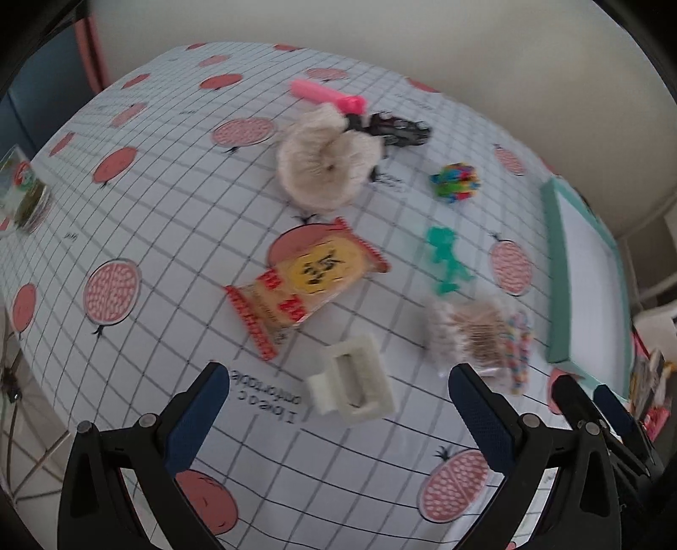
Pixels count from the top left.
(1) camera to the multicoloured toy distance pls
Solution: About 20.8 centimeters
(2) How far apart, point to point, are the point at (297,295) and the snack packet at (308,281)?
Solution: About 1.1 centimeters
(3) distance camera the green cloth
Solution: No green cloth visible
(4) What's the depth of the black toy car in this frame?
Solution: About 20.1 centimeters
